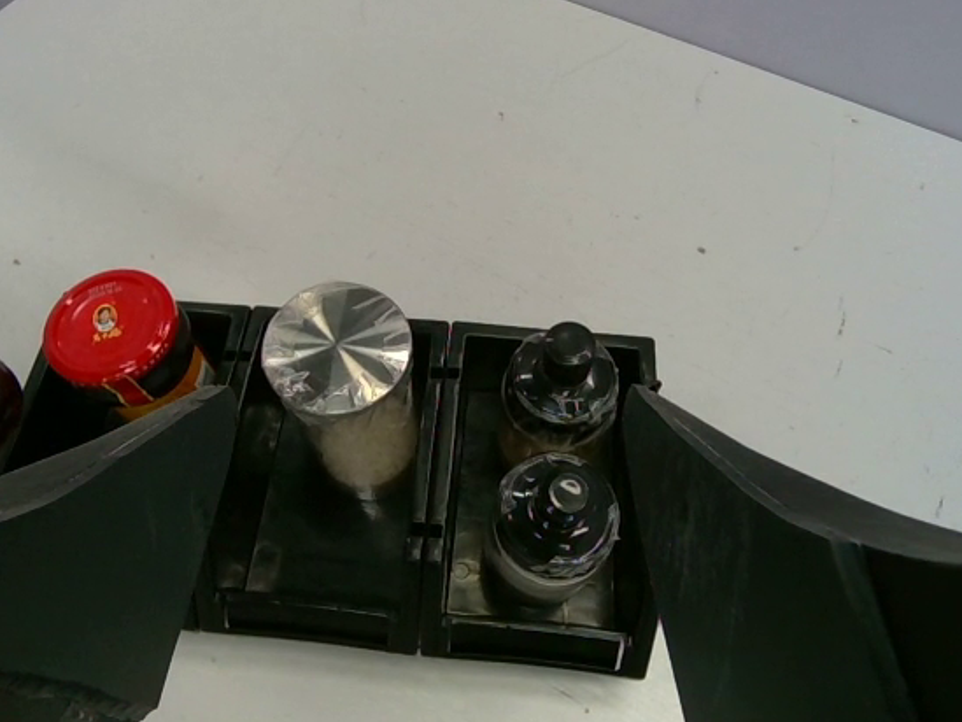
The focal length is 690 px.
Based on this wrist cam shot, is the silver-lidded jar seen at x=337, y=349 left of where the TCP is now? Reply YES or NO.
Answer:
YES.
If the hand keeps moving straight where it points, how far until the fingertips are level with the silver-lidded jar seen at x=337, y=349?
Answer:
Approx. 11 centimeters.
